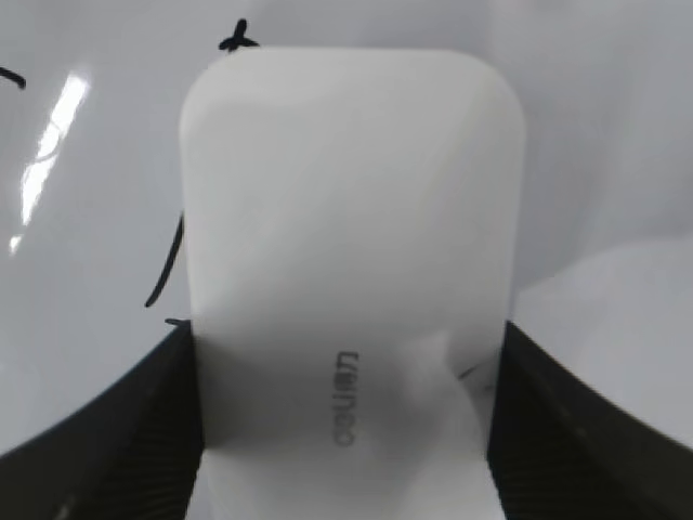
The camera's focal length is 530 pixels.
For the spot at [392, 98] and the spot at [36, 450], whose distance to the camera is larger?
spot at [392, 98]
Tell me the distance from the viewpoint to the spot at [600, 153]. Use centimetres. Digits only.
14.5
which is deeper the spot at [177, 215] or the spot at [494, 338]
spot at [177, 215]
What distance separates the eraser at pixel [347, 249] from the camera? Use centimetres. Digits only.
9.9
